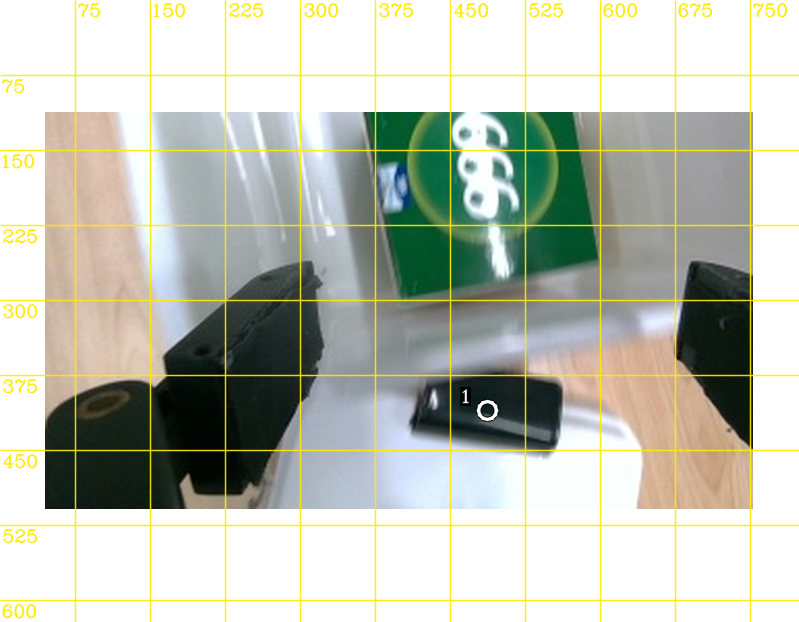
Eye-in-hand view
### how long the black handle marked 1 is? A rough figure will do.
69 millimetres or so.

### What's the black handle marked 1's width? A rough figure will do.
35 millimetres wide.

